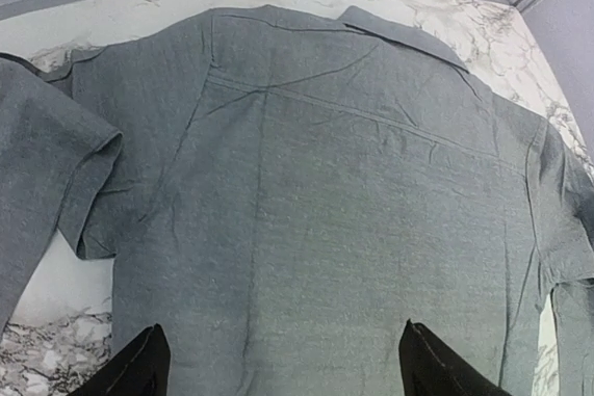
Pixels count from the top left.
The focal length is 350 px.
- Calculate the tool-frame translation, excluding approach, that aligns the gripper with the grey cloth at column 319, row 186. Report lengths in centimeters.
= right 2.9, down 4.2
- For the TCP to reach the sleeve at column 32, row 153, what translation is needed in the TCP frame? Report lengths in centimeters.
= left 16.0, up 1.6, forward 10.9
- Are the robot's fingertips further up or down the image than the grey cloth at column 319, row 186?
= down
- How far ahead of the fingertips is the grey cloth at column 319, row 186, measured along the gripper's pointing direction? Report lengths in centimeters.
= 17.9
